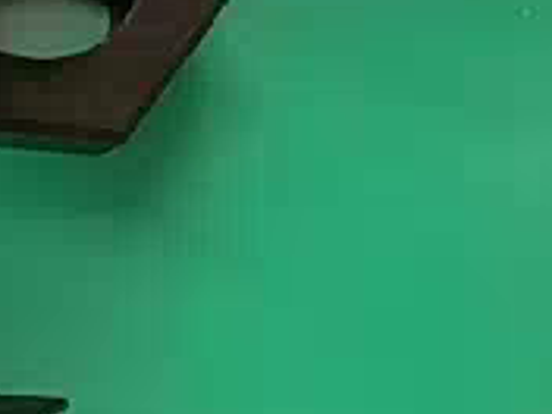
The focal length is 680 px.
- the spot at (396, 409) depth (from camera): 25.9 cm
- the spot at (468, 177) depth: 27.2 cm
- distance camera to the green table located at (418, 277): 26.2 cm
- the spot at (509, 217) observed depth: 28.0 cm
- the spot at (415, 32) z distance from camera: 26.2 cm
